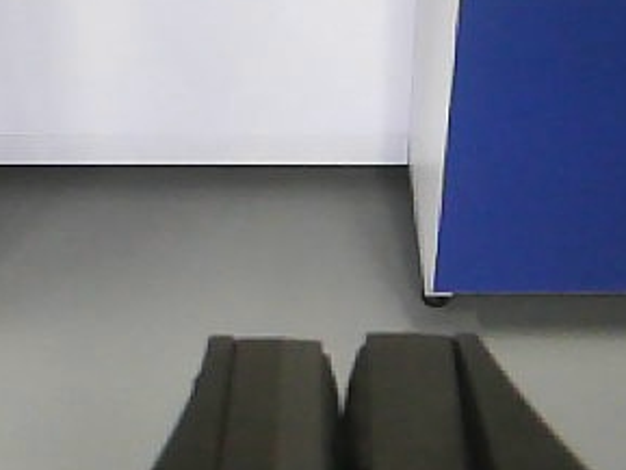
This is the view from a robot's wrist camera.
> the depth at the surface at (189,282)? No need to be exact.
~143 centimeters
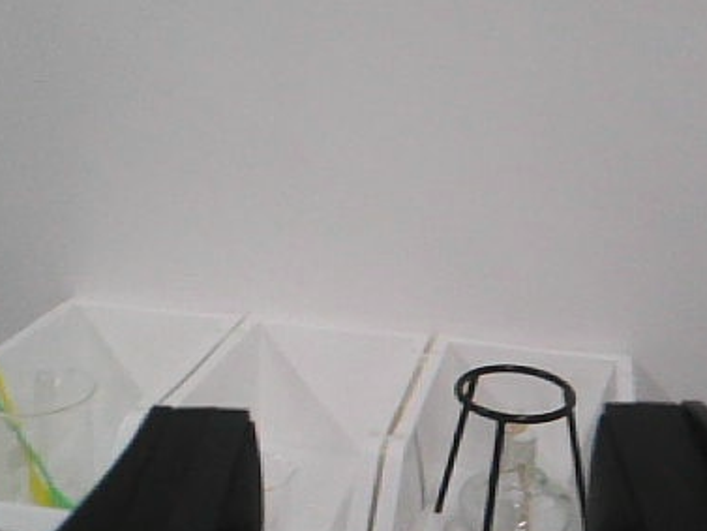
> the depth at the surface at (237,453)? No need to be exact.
~11 centimeters
